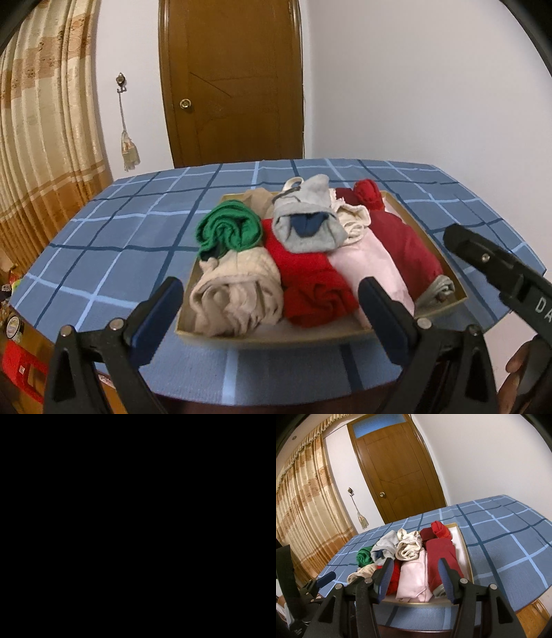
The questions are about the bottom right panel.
In the real scene, point (x=431, y=570) and the shallow wooden drawer at (x=465, y=552) are separated by 3.8 in, point to point.
The shallow wooden drawer at (x=465, y=552) appears at a camera distance of 8.9 in.
The photo places point (x=496, y=499) at a depth of 17.0 in.
Comparing point (x=446, y=461) and point (x=485, y=524), the smaller distance from the camera belongs to point (x=485, y=524).
